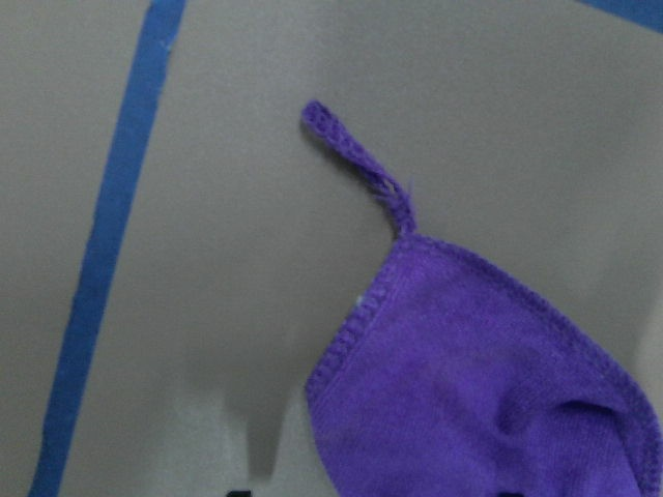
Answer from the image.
pixel <525, 318> distance from viewpoint (inches): 5.8
distance between pixel <632, 191> and pixel <377, 20> (inches): 3.7
camera depth of pixel <377, 20> (inches): 5.4
